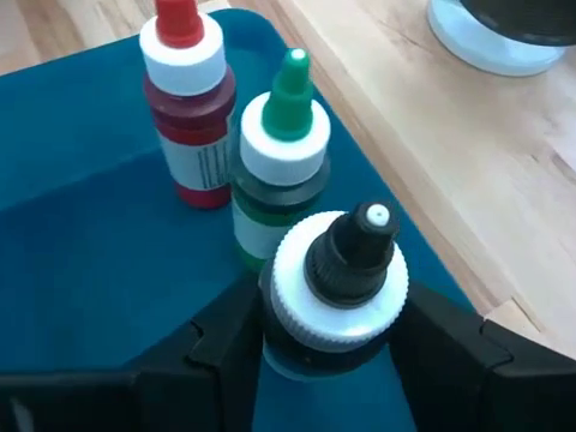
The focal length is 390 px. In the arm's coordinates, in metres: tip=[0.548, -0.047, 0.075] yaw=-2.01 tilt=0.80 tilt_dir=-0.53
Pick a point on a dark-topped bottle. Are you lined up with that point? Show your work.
Dark-topped bottle: pixel (339, 279)
Spot straight below the gripper: (323, 284)
Error right in the image ≈ -0.003 m
Error up in the image ≈ -0.008 m
Image right, in the arm's axes = (cos(yaw), sin(yaw)) = (cos(-2.01), sin(-2.01)) = (-0.425, -0.905)
Image up, in the arm's axes = (-sin(yaw), cos(yaw)) = (0.905, -0.425)
Move = error right * image right + error up * image up = -0.003 * (-0.425, -0.905) + (-0.008) * (0.905, -0.425) = (-0.006, 0.006) m
Target = tip + move = (0.548, -0.047) + (-0.006, 0.006) = (0.542, -0.041) m
Distance to move = sqrt((-0.006)^2 + 0.006^2) = 0.008 m
Lined up (within 0.02 m)? 0.008 < 0.02, so yes
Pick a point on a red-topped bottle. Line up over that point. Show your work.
Red-topped bottle: pixel (184, 102)
Spot straight below the gripper: (323, 284)
Error right in the image ≈ -0.045 m
Error up in the image ≈ 0.064 m
Image right, in the arm's axes = (cos(yaw), sin(yaw)) = (cos(-2.01), sin(-2.01)) = (-0.425, -0.905)
Image up, in the arm's axes = (-sin(yaw), cos(yaw)) = (0.905, -0.425)
Move = error right * image right + error up * image up = -0.045 * (-0.425, -0.905) + 0.064 * (0.905, -0.425) = (0.077, 0.014) m
Target = tip + move = (0.548, -0.047) + (0.077, 0.014) = (0.625, -0.033) m
Distance to move = sqrt(0.077^2 + 0.014^2) = 0.078 m
Lined up before moving (within 0.02 m)? 0.078 >= 0.02, so no
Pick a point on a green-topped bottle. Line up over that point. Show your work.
Green-topped bottle: pixel (285, 150)
Spot straight below the gripper: (323, 284)
Error right in the image ≈ -0.012 m
Error up in the image ≈ 0.035 m
Image right, in the arm's axes = (cos(yaw), sin(yaw)) = (cos(-2.01), sin(-2.01)) = (-0.425, -0.905)
Image up, in the arm's axes = (-sin(yaw), cos(yaw)) = (0.905, -0.425)
Move = error right * image right + error up * image up = -0.012 * (-0.425, -0.905) + 0.035 * (0.905, -0.425) = (0.037, -0.004) m
Target = tip + move = (0.548, -0.047) + (0.037, -0.004) = (0.585, -0.051) m
Distance to move = sqrt(0.037^2 + (-0.004)^2) = 0.037 m
Lined up before moving (within 0.02 m)? 0.037 >= 0.02, so no
